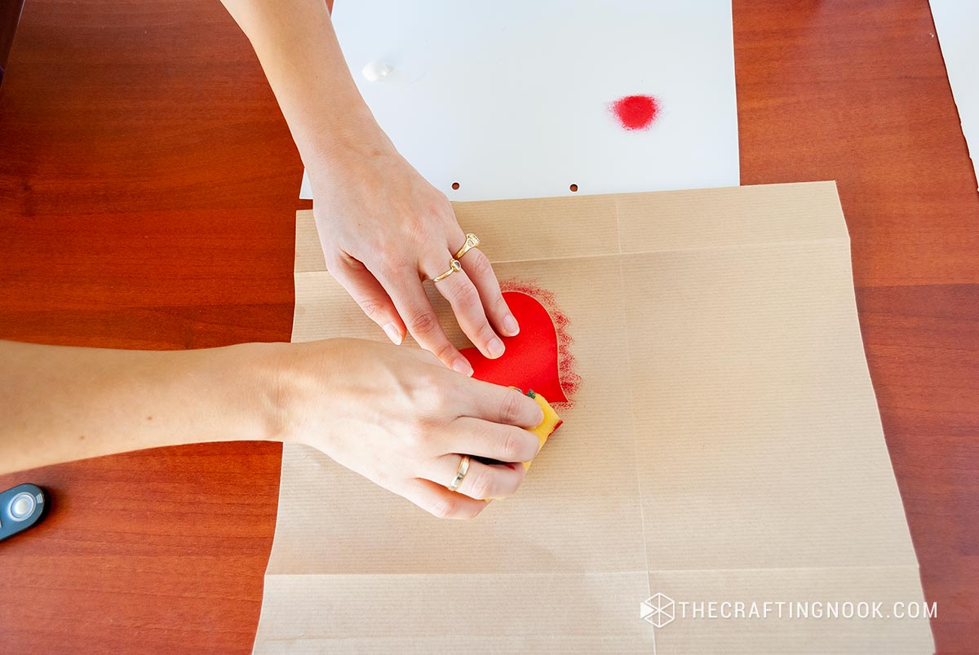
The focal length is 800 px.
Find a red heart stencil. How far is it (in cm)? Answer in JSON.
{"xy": [524, 352], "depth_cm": 55.2}
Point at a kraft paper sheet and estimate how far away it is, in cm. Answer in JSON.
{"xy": [631, 456], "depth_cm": 51.8}
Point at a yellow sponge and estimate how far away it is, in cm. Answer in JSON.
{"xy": [538, 430], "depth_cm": 50.7}
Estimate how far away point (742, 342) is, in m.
0.536
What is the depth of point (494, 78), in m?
0.634
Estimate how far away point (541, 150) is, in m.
0.608
